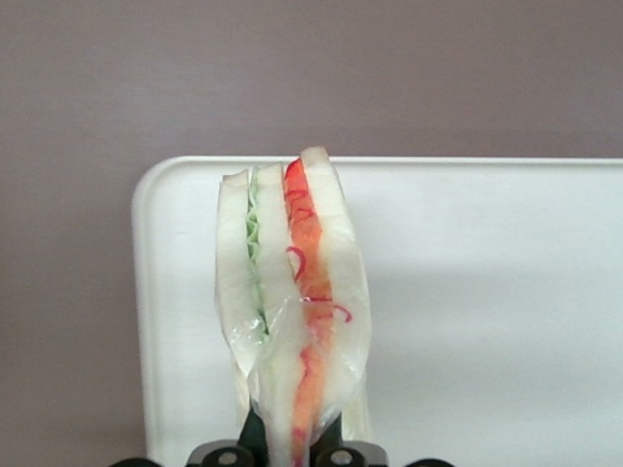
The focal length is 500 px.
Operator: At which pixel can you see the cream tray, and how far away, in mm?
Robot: <530, 318>, 348mm
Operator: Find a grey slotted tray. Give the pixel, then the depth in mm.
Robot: No grey slotted tray in this image
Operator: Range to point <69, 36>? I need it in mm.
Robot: Roughly 315mm
